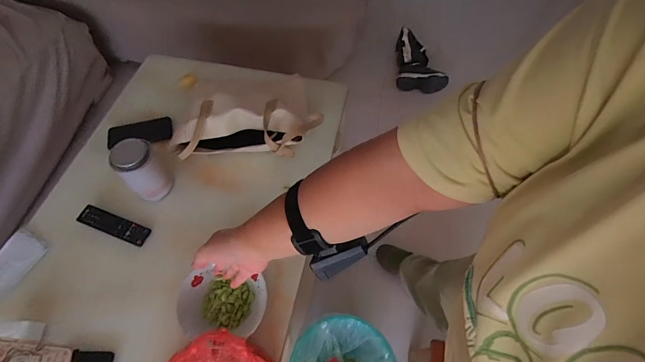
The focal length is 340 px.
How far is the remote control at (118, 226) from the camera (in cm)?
77.8
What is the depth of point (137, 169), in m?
0.732
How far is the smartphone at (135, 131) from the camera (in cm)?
91.2
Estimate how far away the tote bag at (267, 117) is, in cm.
84.3
